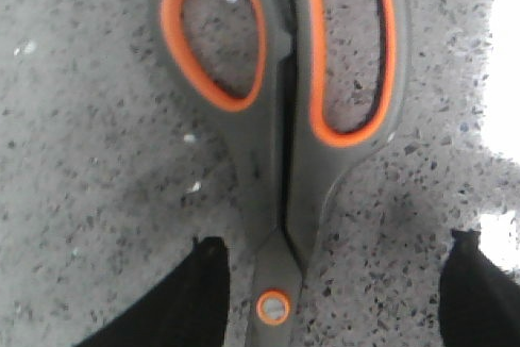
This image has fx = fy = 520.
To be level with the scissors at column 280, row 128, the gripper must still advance 5.4 cm.
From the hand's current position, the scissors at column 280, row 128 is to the left.
